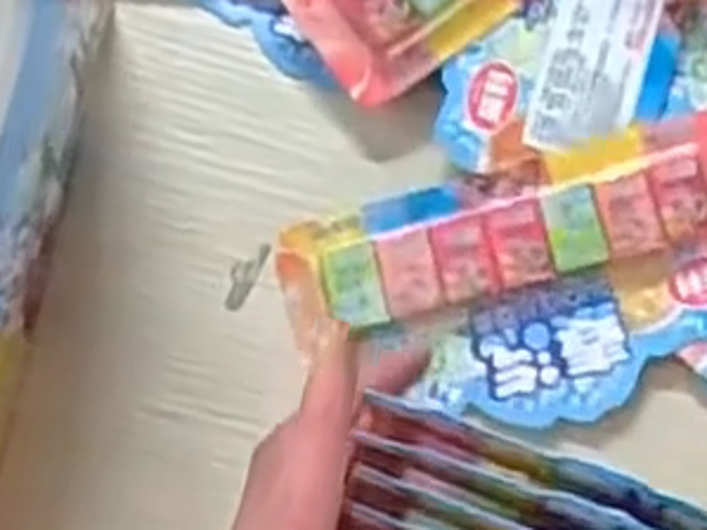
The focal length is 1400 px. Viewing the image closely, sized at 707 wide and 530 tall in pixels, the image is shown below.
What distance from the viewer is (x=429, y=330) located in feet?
1.366

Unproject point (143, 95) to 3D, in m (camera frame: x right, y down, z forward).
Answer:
(-0.066, -0.053, 0.449)

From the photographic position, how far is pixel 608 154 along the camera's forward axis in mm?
422

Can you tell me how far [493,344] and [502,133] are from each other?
0.214 ft

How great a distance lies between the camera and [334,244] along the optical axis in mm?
424

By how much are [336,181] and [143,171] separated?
0.198ft

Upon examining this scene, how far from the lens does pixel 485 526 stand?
363mm

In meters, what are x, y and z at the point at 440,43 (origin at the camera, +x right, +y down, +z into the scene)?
(0.027, -0.068, 0.431)

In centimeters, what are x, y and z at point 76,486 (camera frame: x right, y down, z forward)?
(-8.0, 6.5, 42.0)

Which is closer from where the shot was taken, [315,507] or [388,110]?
[315,507]

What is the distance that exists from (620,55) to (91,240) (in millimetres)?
173

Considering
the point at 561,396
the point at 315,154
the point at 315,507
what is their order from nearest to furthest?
1. the point at 315,507
2. the point at 561,396
3. the point at 315,154

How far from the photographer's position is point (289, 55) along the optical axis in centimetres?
45.5

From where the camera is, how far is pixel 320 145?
45.4cm

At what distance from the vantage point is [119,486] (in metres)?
0.421

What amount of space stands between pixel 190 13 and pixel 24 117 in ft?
0.341

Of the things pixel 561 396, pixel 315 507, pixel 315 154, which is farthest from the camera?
pixel 315 154

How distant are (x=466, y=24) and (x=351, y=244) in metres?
0.077

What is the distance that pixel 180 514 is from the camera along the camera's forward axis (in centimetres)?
42.1

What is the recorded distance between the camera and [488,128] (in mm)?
427

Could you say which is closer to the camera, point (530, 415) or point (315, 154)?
point (530, 415)

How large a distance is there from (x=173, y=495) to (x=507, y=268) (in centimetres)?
11.9
